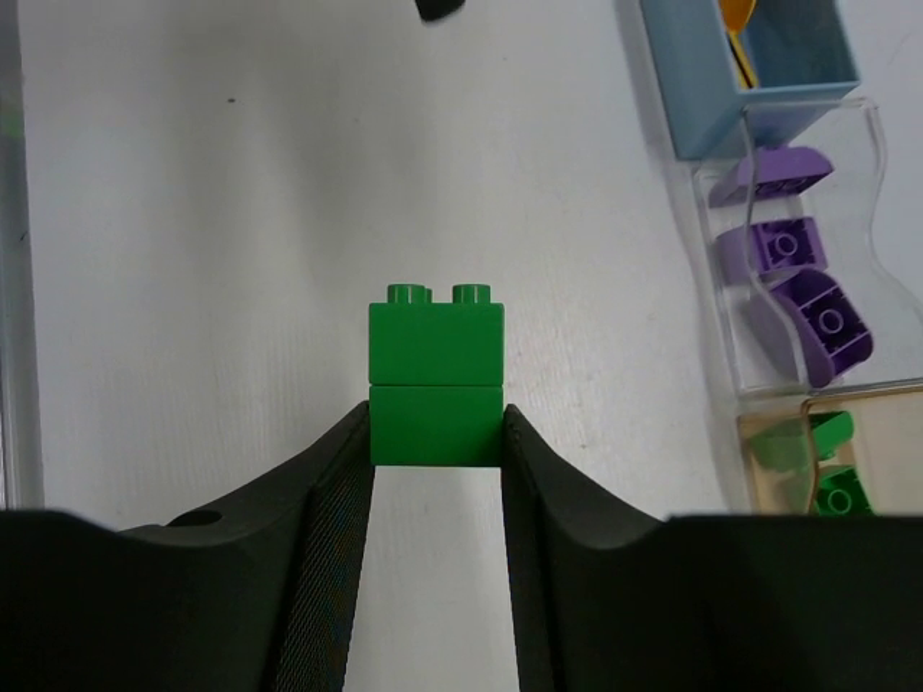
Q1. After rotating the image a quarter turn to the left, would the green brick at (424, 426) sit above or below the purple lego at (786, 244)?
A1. below

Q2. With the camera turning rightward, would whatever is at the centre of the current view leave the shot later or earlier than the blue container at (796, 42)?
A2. earlier

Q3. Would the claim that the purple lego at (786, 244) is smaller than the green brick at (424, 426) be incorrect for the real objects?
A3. yes

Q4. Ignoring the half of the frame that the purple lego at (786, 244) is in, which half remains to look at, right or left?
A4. left

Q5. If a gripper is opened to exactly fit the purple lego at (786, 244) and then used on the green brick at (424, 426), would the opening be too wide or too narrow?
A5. too wide

